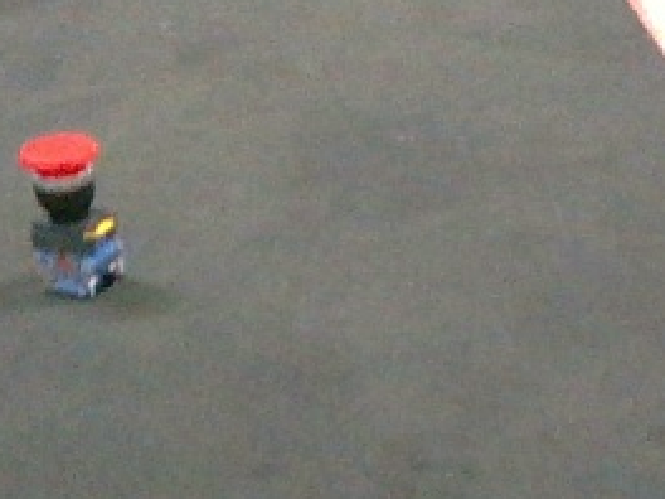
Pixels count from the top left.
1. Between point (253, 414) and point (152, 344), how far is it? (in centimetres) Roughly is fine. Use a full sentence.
The 3D distance between point (152, 344) and point (253, 414) comes to 8cm.
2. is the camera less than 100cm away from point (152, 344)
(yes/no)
Yes
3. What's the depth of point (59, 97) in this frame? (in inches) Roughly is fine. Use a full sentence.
Point (59, 97) has a depth from the camera of 35in.
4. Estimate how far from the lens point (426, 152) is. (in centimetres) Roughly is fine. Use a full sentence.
Seen from the camera, point (426, 152) lies at a depth of 74cm.
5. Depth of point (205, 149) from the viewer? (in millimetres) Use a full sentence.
Relative to the camera, point (205, 149) sits at a depth of 760mm.
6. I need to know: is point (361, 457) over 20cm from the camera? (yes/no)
Yes
